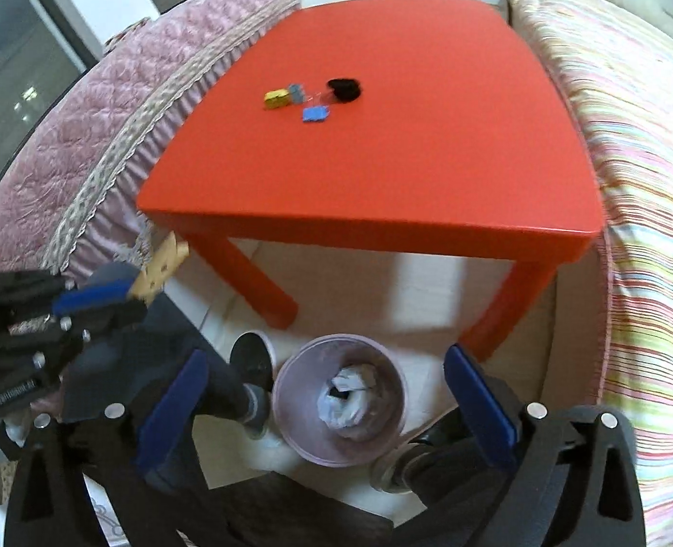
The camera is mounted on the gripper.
Would you say the pink bin located at (389, 365) sits under 100 cm away from the camera? (Y/N)
Answer: Y
Which one is less deep in the scene, pixel (212, 389) or the blue clip located at (314, 113)?
Answer: the blue clip located at (314, 113)
hey which is further back, pixel (527, 58) or pixel (211, 453)
Answer: pixel (211, 453)
Given the red bench located at (372, 157) and pixel (328, 302), return the one closer to the camera.
Answer: the red bench located at (372, 157)
How much distance lies between the red bench located at (372, 157) and the blue clip located at (314, 113), point to point? (Unit: centimeters) Round it.
Answer: 10 cm
At what distance from the camera does pixel (379, 180) appear? (Unit: centimeters) Round it.
Answer: 23 cm
How far do you reckon pixel (211, 453) is from the pink bin located at (389, 365)? (Unit: centimeters) Round it.
Answer: 54 cm
Tell me which of pixel (182, 417) and pixel (97, 234) sits nearer to the lens.
Answer: pixel (182, 417)
